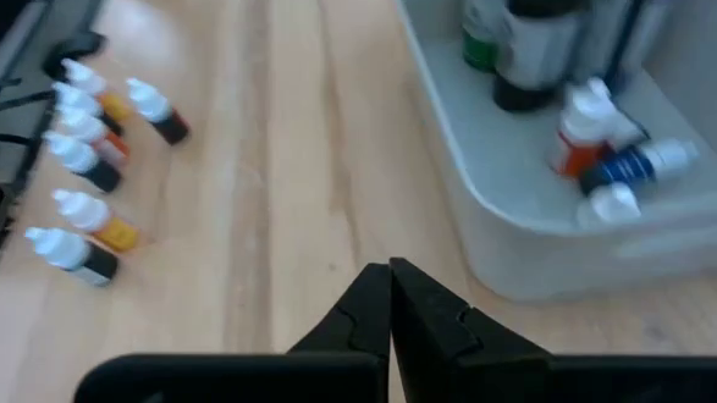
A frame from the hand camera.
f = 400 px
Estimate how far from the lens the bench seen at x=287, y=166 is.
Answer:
Roughly 0.240 meters.
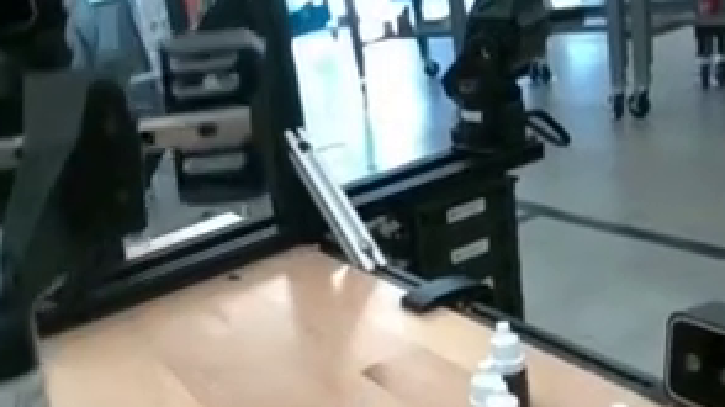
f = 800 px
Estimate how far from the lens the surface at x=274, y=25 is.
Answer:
Roughly 0.684 meters.
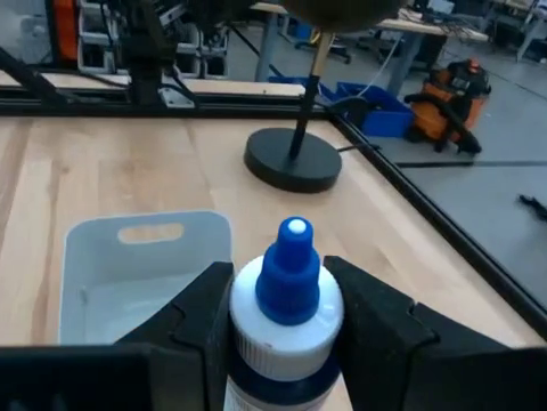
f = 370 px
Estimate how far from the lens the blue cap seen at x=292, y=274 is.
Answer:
Roughly 0.077 meters.
